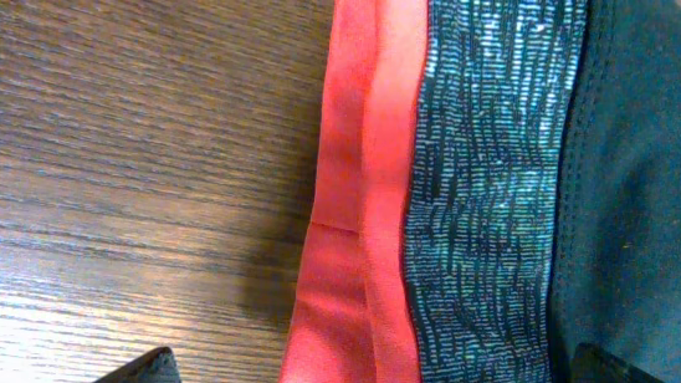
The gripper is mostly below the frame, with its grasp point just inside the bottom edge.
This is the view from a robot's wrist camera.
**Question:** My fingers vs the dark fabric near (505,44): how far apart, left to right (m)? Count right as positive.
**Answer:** 0.035

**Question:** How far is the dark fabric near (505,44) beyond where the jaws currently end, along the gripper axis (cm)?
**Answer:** 4.8

